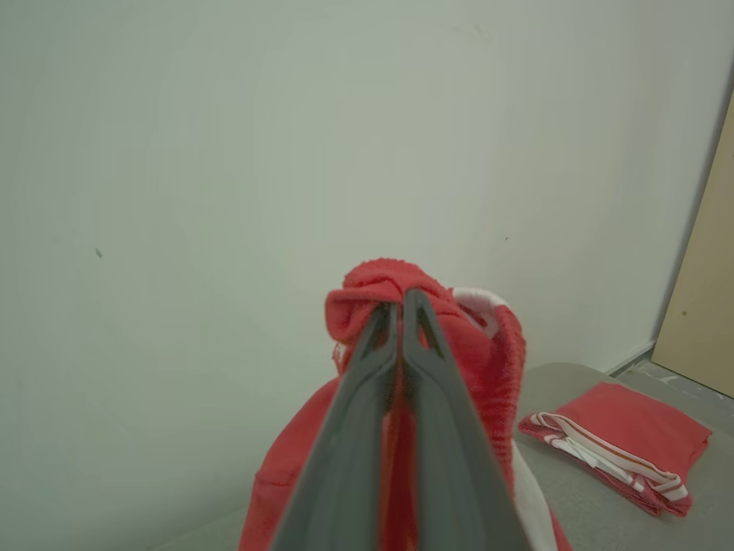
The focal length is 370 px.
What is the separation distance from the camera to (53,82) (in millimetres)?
319

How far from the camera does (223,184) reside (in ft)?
1.324

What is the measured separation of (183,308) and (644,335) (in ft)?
4.436

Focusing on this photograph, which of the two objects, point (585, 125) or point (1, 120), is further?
point (585, 125)

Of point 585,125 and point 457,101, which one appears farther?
point 585,125

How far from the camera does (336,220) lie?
0.479m

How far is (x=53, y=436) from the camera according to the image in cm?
36.2

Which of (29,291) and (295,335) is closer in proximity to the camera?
(29,291)

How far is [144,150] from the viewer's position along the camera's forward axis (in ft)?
1.190

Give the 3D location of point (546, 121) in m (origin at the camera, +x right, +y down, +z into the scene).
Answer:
(0.325, -0.281, 0.656)

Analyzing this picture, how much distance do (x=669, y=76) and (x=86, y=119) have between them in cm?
120.1

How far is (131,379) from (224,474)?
172mm

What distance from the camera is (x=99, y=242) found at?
0.357m

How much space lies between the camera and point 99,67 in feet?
1.091

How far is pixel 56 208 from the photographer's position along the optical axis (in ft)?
1.105

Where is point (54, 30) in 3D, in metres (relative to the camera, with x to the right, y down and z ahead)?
(-0.256, -0.201, 0.312)

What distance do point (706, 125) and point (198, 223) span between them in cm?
146.4

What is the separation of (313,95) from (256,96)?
0.065 metres

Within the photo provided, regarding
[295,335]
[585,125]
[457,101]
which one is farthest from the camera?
[585,125]

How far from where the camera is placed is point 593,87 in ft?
2.332

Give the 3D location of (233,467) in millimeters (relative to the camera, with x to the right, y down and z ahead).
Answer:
(-170, 245, 468)

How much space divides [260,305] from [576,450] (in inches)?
16.83

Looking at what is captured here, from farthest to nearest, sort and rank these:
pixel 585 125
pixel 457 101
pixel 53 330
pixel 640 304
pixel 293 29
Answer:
pixel 640 304, pixel 585 125, pixel 457 101, pixel 293 29, pixel 53 330
